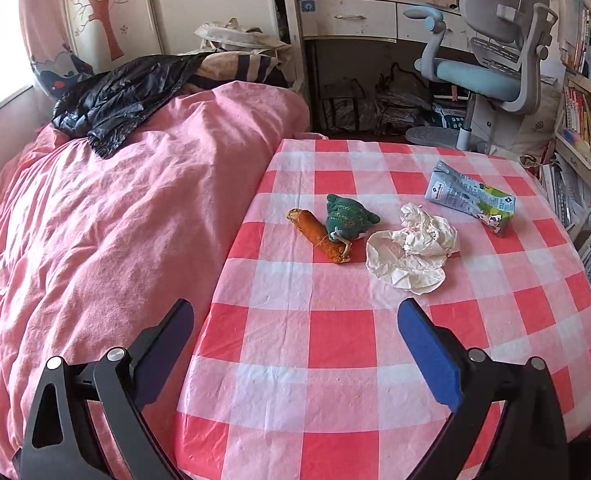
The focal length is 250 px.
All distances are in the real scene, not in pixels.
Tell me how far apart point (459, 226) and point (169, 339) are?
0.326m

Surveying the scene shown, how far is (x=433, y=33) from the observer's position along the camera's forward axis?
47.7 cm

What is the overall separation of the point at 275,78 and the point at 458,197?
0.692 meters

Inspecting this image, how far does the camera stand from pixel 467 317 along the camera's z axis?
7.79 inches

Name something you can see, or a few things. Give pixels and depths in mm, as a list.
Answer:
- orange-and-green wrapper [331, 226]: 260 mm
- pink-covered bed [110, 218]: 263 mm
- crumpled white paper [414, 249]: 235 mm
- black bag [119, 98]: 513 mm
- flattened milk carton [471, 197]: 259 mm
- table [337, 395]: 171 mm

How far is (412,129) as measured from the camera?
99.5 centimetres

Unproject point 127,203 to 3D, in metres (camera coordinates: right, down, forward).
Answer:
(-0.221, -0.045, 0.280)

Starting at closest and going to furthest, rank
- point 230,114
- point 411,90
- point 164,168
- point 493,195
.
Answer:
point 493,195 < point 164,168 < point 230,114 < point 411,90

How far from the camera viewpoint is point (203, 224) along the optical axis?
0.943 ft

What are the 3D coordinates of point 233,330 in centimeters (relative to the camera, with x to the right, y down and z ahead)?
(-5.5, 8.2, 21.5)

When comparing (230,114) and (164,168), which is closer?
(164,168)

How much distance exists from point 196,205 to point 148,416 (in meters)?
0.243

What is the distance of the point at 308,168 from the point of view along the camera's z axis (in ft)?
1.243

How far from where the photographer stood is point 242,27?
2.189 feet

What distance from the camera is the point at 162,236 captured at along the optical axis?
25.5 centimetres

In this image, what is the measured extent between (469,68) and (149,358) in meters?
0.895

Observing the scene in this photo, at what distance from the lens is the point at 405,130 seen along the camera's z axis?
128.4cm

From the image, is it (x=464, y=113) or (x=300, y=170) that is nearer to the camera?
(x=300, y=170)
